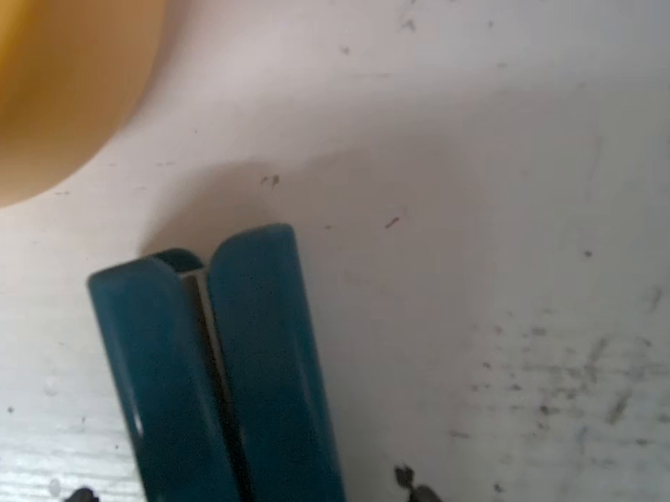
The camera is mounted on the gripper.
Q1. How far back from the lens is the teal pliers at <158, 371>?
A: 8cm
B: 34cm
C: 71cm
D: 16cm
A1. A

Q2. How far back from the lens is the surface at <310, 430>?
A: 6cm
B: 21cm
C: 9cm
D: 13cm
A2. C

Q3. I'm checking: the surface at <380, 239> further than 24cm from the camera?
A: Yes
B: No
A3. B

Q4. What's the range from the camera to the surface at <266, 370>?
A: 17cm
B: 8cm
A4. B

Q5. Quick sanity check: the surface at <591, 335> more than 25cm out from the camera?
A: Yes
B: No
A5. B

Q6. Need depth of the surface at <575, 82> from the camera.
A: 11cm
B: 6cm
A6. A

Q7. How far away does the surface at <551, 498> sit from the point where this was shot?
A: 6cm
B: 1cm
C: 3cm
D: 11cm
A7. D

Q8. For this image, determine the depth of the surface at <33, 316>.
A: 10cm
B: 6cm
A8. A

